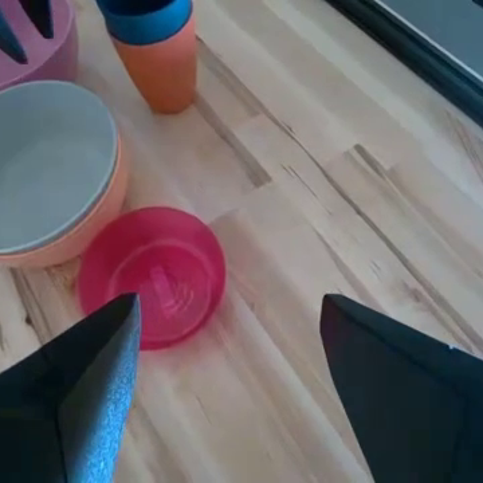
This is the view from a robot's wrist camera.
**Question:** Seen through the front of a slide of this image, which side holds the orange cup @ (158, 62), right or left?
**Answer:** left

**Question:** If the blue cup @ (144, 20) slid a bit rightward in the camera's view, would the room between it and the gripper become smaller or larger?
**Answer:** smaller

